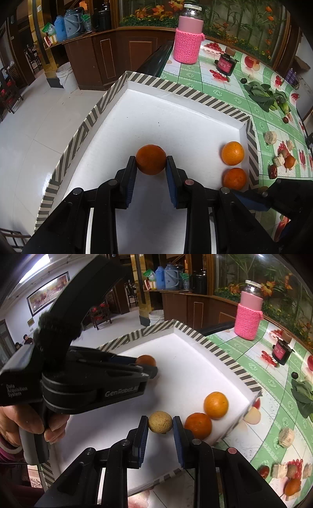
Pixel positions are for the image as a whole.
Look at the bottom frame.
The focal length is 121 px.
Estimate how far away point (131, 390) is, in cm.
9.2
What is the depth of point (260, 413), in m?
0.139
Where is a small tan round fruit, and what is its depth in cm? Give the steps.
Location: (160, 422)
Edges: (148, 422), (172, 422)
Span in the image = 172 - 148 = 24 px
Physical span ≈ 2.3 cm
Depth = focal length × physical span / span in the image = 121 × 2.3 / 24 = 11.6 cm
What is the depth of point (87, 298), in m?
0.043
